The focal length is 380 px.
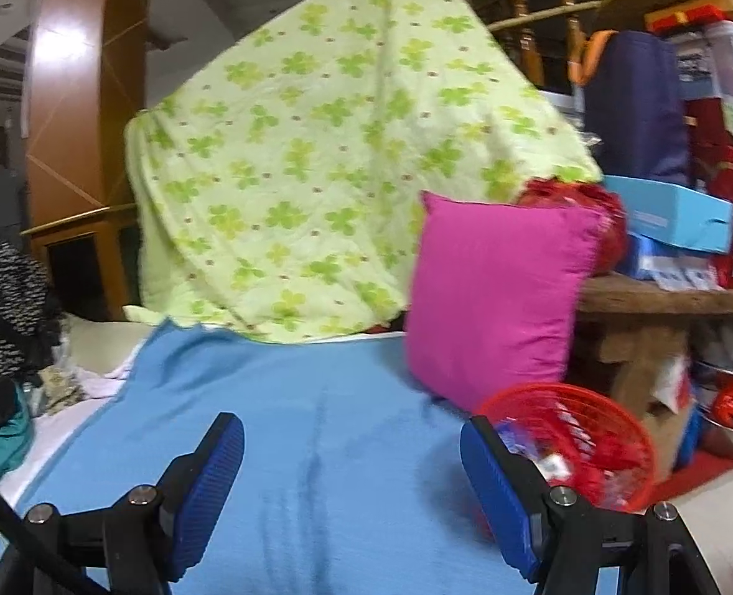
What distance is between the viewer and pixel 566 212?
469 millimetres

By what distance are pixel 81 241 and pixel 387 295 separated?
105.6 centimetres

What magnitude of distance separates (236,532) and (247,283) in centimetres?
82.6

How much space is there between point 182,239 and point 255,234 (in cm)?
24.3

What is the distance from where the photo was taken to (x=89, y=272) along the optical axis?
106.3 centimetres

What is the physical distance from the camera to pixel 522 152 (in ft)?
2.350

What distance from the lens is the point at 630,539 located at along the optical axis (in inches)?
2.46

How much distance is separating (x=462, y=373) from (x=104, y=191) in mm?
1187

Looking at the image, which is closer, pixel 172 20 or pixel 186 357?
pixel 186 357

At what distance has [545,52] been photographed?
1270mm

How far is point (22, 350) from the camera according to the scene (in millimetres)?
681

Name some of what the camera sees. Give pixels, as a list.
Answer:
- wooden shelf [702, 299]

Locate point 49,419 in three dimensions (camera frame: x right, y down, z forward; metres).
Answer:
(-0.745, 0.279, 0.637)

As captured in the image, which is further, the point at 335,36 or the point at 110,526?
the point at 335,36

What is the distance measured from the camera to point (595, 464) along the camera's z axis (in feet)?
1.138

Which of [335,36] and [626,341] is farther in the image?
[335,36]

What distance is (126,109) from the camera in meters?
1.094

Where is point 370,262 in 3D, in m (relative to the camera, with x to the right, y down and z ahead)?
(0.013, -0.111, 1.202)
